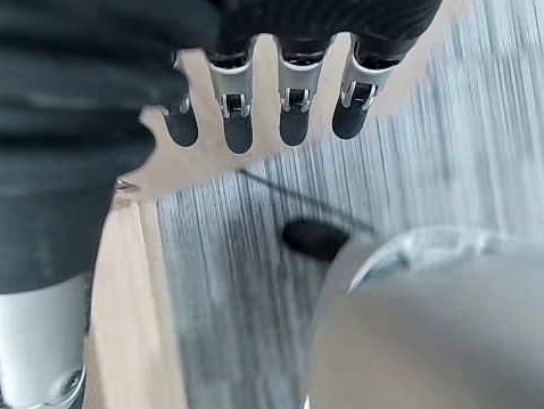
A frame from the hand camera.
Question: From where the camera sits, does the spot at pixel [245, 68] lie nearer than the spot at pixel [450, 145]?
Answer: Yes.

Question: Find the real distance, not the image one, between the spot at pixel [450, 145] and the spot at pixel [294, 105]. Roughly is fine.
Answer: 21 in.

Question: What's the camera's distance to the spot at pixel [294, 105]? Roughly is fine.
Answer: 6 in.

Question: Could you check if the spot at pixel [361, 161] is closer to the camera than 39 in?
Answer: Yes.

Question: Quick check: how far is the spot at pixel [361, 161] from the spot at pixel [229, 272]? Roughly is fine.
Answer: 11 in.

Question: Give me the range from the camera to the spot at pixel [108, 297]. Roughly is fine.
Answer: 22 in.

